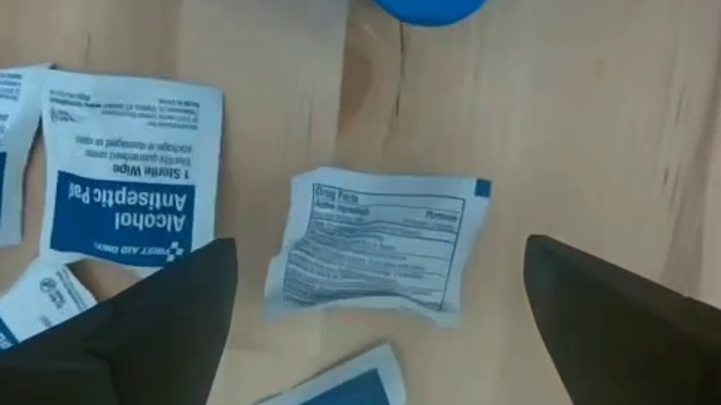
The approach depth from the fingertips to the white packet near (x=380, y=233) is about 1.2 centimetres.
